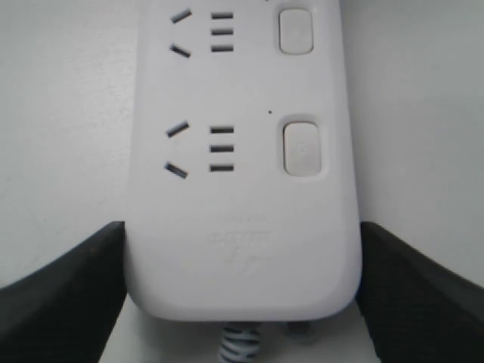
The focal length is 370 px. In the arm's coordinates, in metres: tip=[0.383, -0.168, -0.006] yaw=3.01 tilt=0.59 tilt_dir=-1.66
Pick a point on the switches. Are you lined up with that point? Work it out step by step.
Switches: at (302, 148)
Going straight down, the gripper lands at: (245, 263)
Gap right in the picture ~ 0.017 m
Gap up in the picture ~ 0.033 m
Picture right, in the arm's axes = (cos(yaw), sin(yaw)) = (cos(3.01), sin(3.01)) = (-0.991, 0.131)
Picture up, in the arm's axes = (-sin(yaw), cos(yaw)) = (-0.131, -0.991)
Move = gap right * picture right + gap up * picture up = 0.017 * (-0.991, 0.131) + 0.033 * (-0.131, -0.991) = (-0.021, -0.030) m
New position = tip + move = (0.383, -0.168) + (-0.021, -0.030) = (0.362, -0.198) m
Distance to move = sqrt((-0.021)**2 + (-0.030)**2) = 0.037 m
Lined up (within 0.02 m)? 0.037 >= 0.02, so no
